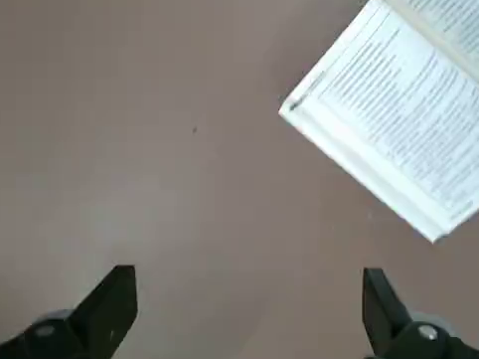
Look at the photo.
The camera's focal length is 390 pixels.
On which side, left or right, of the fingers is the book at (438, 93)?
right
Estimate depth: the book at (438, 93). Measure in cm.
39.9
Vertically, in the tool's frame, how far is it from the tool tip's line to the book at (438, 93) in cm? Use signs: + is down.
-7.5
